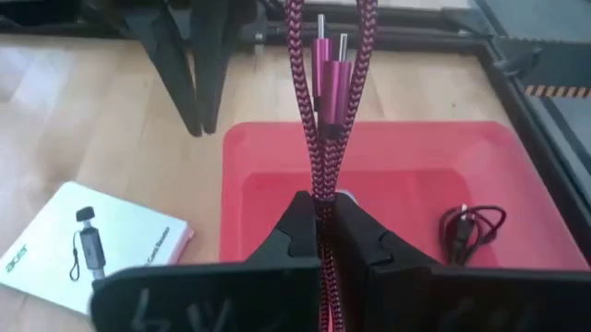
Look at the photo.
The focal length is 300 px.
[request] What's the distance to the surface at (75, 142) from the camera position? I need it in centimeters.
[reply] roughly 30.0 cm
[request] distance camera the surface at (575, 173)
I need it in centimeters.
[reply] roughly 30.5 cm
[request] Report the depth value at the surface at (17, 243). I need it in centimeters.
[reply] roughly 23.0 cm
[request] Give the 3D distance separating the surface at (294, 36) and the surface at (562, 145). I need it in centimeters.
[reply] roughly 38.2 cm
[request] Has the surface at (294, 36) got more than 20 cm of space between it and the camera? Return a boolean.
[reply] false
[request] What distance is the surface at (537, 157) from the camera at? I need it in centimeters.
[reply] roughly 32.5 cm
